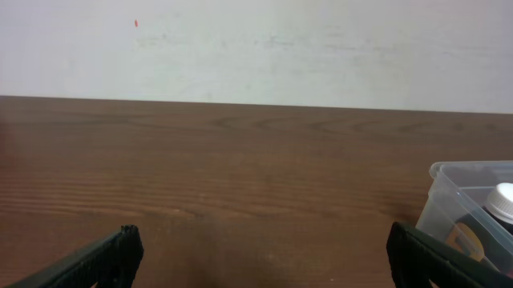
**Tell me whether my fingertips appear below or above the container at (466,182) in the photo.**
below

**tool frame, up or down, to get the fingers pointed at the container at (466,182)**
down

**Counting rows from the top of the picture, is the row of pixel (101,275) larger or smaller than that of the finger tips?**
larger

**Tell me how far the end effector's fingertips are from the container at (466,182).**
0.292 m

